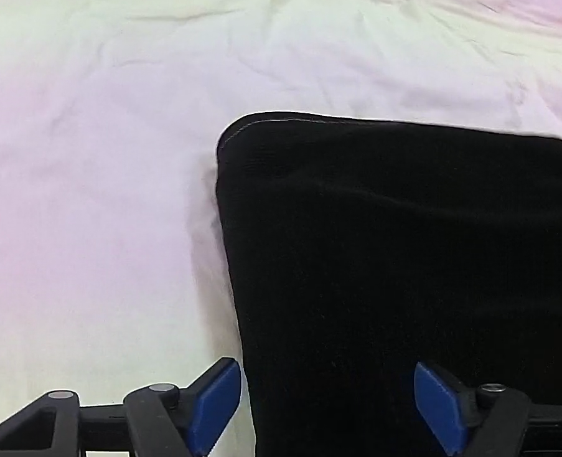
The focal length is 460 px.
- What's the distance from my viewpoint to point 175,42? Use inches.
- 17.6in, roughly.
- Along the viewing direction, how far away is point 533,36? Use inches.
- Roughly 23.9in.
- does the camera sit more than 7in from point 93,195
- Yes
- What distance is point 337,429 from the camera at? Use inches.
- The camera is 8.5in from point 337,429.
- Can you tell how far point 94,10 is from the camera? Use inches.
- 18.6in or so.
- Range to point 76,381? Use inches.
- About 9.2in.
- Please report the distance between the lens and point 15,304. Use inches.
- Estimated at 10.1in.
